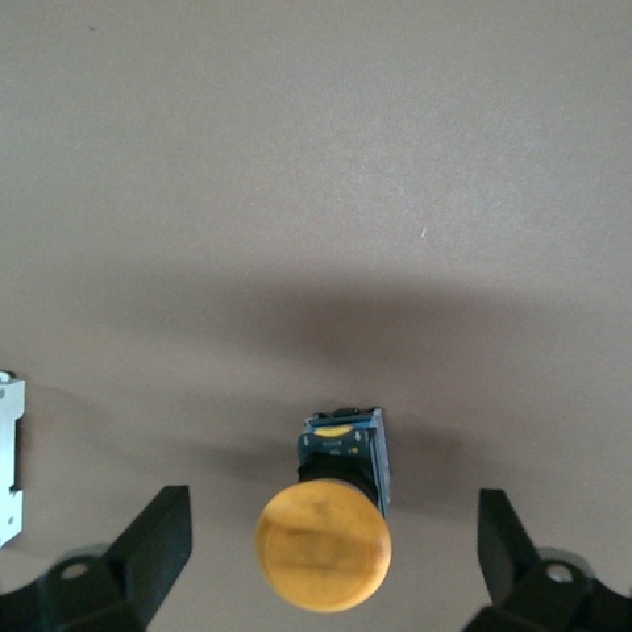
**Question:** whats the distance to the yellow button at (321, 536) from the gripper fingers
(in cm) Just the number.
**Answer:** 3.0

